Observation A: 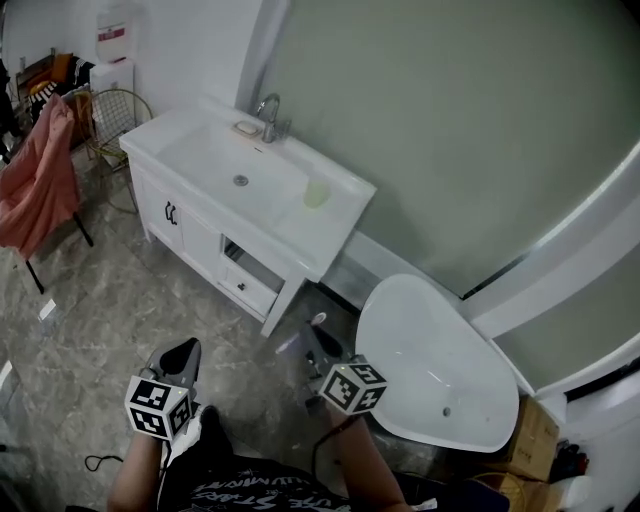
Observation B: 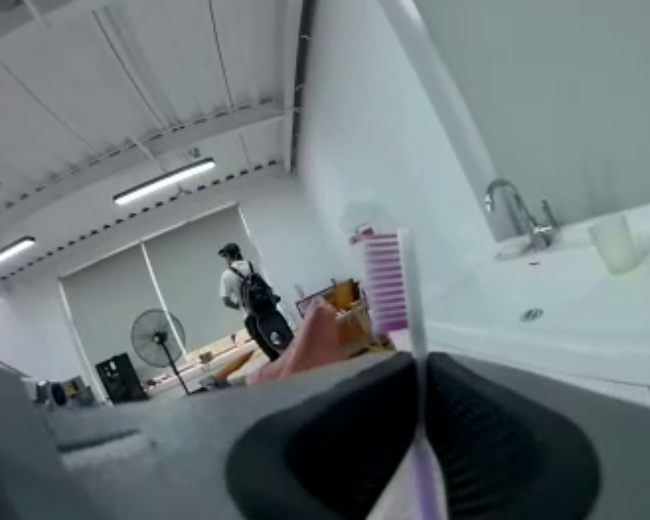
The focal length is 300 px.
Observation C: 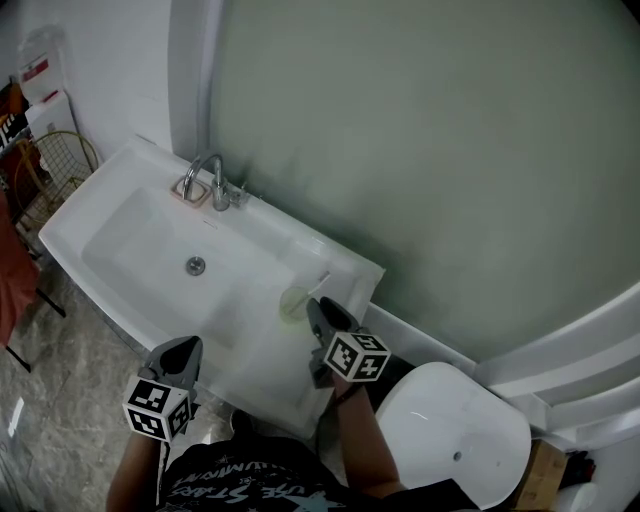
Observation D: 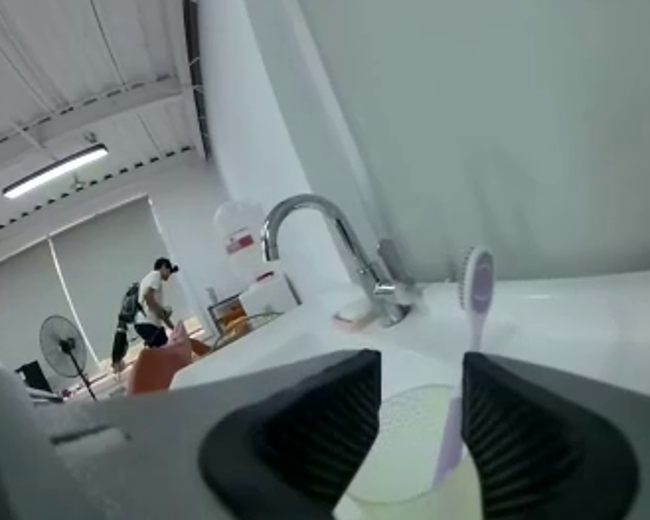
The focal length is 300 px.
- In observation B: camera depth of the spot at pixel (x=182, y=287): 5.0 m.
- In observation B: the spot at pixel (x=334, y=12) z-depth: 1.5 m.
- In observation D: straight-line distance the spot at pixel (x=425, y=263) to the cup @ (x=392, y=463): 0.5 m.
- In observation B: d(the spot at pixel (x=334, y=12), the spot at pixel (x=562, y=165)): 1.6 m.
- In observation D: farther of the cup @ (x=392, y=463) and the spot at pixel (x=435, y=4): The spot at pixel (x=435, y=4).
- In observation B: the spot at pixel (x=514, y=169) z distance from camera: 0.9 m.
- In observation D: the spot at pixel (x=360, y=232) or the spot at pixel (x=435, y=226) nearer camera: The spot at pixel (x=435, y=226).
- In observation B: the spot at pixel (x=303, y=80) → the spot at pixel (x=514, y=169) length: 2.4 m.
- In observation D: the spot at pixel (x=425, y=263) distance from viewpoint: 0.7 m.
